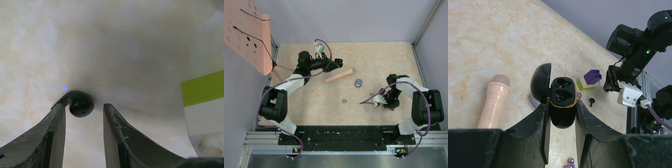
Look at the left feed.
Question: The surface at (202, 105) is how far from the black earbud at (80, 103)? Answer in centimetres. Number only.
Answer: 7.0

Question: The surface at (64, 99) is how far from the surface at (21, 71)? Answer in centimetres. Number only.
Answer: 3.2

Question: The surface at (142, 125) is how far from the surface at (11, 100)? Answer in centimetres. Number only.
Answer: 9.2

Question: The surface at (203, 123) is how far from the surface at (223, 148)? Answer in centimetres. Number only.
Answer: 1.3

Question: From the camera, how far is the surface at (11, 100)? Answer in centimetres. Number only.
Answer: 16.7

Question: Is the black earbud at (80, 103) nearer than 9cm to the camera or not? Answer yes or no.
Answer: no

